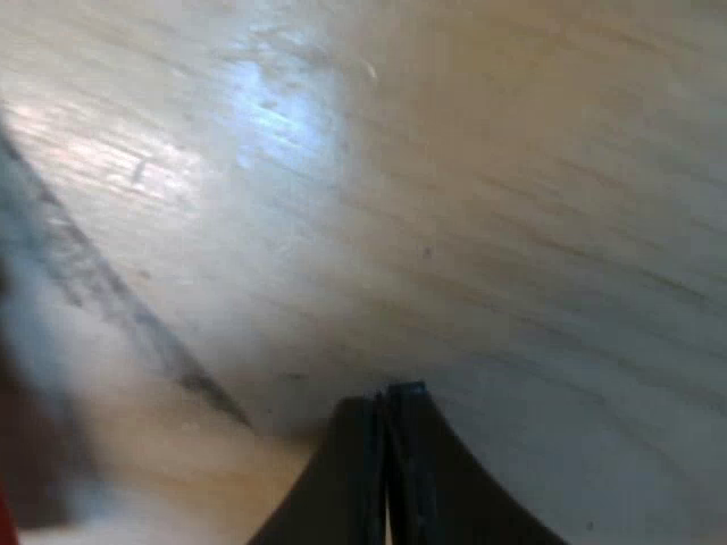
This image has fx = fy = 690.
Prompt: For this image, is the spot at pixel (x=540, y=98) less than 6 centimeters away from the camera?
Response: Nope.

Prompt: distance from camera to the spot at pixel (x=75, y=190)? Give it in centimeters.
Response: 11.5

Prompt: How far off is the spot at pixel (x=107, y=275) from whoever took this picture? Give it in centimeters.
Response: 12.0

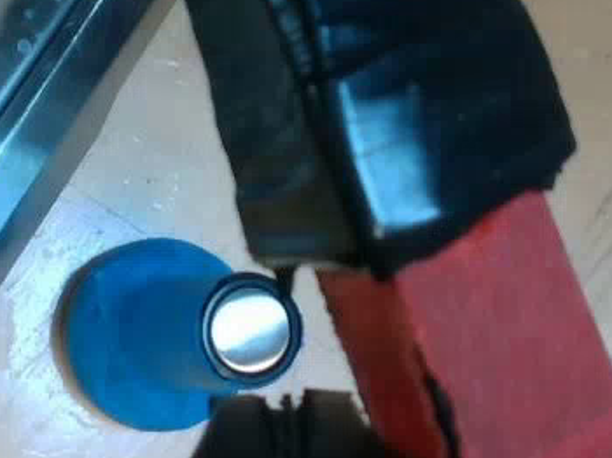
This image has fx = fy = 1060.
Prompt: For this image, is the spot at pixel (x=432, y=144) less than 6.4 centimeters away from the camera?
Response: Nope.

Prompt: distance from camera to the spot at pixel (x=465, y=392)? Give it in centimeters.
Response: 8.7

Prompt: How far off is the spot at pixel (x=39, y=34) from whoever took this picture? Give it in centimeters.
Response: 21.9

